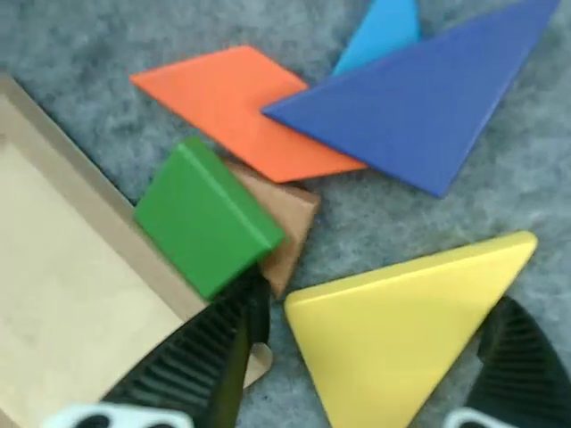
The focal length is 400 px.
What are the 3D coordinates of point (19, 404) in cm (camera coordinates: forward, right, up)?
(16.0, -11.1, -7.6)

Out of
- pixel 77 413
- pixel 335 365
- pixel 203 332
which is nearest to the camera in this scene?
pixel 77 413

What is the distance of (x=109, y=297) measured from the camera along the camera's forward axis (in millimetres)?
136

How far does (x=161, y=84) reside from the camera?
0.105 m

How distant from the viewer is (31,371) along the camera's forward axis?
0.154 m

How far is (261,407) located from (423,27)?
0.127 metres

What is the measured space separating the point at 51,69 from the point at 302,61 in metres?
0.078

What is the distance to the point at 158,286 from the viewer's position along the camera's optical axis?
0.402 ft

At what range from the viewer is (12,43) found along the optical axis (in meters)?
0.123

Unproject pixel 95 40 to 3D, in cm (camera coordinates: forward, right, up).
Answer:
(11.7, -5.8, 5.0)

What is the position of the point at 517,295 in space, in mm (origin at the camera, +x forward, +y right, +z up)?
(111, 61, -22)

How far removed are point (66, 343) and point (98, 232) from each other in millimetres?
54

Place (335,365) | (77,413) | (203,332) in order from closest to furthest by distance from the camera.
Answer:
1. (77,413)
2. (203,332)
3. (335,365)

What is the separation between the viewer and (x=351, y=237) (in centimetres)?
11.7

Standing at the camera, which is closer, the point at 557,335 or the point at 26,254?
the point at 557,335

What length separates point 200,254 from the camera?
0.373 feet

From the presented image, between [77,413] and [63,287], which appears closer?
[77,413]

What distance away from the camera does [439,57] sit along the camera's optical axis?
8.7 centimetres

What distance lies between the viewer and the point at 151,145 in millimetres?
122

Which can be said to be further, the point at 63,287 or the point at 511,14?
the point at 63,287

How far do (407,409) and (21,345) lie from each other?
140mm

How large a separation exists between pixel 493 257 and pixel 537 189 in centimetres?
2.0

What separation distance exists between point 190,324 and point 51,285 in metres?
0.073
